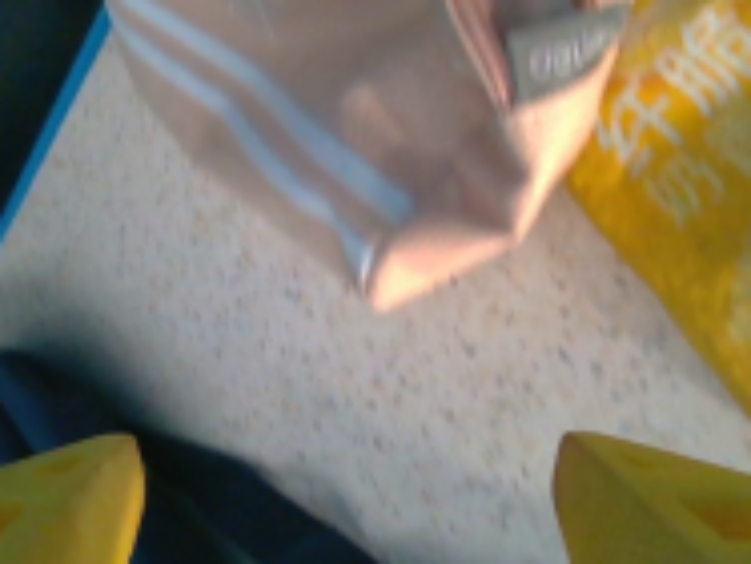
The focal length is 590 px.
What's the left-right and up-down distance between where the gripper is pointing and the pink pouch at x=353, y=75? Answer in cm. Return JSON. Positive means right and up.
{"right_cm": 0.1, "up_cm": 4.6}
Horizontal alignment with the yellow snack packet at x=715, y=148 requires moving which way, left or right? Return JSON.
{"answer": "right"}
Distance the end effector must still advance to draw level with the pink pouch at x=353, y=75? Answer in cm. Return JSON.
{"answer_cm": 7.6}
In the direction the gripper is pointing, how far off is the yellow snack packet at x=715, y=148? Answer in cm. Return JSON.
{"answer_cm": 4.6}
